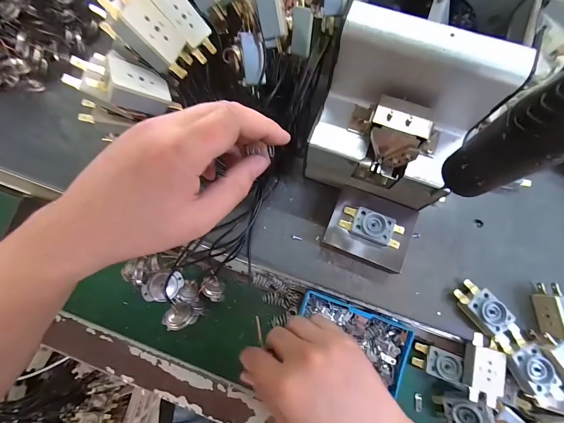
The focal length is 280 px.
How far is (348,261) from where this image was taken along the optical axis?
0.297 metres

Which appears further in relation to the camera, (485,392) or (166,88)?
(485,392)

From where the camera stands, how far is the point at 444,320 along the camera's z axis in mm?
279

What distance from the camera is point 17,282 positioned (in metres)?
0.166

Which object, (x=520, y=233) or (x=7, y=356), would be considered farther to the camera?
(x=520, y=233)

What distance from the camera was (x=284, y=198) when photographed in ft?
1.031

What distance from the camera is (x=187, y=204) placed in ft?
0.534

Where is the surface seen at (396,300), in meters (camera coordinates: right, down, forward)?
(0.117, 0.091, 0.285)

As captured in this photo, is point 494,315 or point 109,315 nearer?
point 494,315

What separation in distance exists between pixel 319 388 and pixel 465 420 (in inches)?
7.04

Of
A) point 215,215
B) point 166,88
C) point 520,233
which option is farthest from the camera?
point 520,233

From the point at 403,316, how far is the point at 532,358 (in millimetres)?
110

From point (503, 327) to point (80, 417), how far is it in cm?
68.8

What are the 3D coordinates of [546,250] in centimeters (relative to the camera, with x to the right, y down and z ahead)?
(27.6, 4.0, 28.9)

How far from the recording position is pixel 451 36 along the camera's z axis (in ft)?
0.604

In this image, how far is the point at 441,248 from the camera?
0.297 metres

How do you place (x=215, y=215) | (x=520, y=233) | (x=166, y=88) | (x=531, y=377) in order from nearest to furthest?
(x=215, y=215) → (x=166, y=88) → (x=531, y=377) → (x=520, y=233)

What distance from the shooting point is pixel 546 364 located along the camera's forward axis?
0.247 m

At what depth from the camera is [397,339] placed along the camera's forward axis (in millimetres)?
289

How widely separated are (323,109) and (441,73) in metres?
0.093

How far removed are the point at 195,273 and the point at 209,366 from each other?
0.336ft

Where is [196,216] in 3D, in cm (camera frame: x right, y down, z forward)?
(-5.1, 0.3, 16.6)

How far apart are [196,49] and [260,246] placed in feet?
0.617
